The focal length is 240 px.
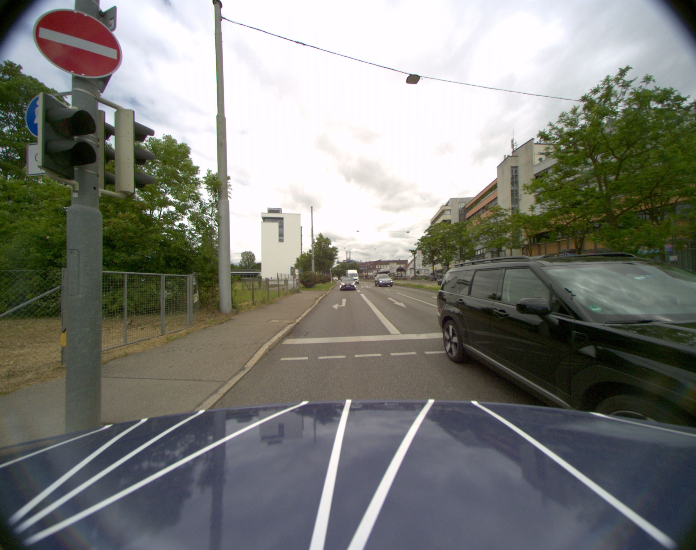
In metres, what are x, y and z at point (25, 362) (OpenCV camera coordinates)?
(-6.07, 1.60, 4.58)

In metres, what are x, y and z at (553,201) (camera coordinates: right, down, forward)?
(6.78, -2.53, 8.11)

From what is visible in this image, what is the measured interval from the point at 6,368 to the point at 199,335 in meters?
3.05

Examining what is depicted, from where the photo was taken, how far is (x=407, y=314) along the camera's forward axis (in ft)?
33.8

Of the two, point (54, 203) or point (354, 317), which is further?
point (354, 317)

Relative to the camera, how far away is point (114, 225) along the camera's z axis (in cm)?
677

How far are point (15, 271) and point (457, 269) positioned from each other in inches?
3038

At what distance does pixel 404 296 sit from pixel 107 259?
15876 millimetres

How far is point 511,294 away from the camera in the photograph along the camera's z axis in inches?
178

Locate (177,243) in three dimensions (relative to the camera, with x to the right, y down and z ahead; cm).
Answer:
(-576, -113, 818)

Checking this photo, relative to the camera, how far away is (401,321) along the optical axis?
29.4 feet

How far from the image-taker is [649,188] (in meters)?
7.13

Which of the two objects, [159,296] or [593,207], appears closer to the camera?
[159,296]

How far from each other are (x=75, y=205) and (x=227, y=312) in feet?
23.2

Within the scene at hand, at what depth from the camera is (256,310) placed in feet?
36.3

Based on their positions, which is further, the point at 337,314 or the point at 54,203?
the point at 337,314

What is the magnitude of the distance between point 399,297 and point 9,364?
1610 centimetres

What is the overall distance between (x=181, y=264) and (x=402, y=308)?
9.51 m

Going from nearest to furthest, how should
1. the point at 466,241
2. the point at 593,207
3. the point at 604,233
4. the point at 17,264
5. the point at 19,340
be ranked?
the point at 19,340, the point at 17,264, the point at 604,233, the point at 593,207, the point at 466,241

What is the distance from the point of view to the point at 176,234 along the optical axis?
849 centimetres

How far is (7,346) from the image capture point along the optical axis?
5294 millimetres

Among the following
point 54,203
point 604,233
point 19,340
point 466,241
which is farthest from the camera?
point 466,241

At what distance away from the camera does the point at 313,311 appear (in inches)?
464
